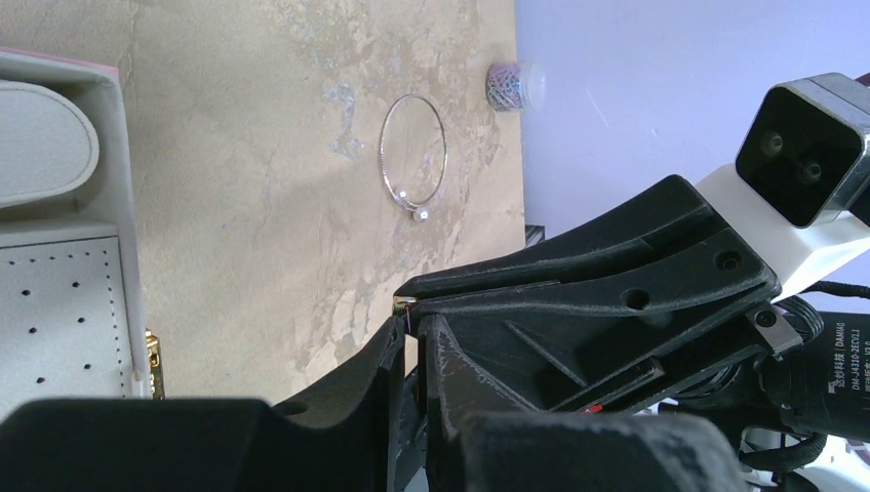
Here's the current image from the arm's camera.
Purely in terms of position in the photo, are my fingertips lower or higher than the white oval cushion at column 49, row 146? Lower
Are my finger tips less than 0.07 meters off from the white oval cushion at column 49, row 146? Nope
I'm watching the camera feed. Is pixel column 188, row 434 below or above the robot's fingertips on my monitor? Below
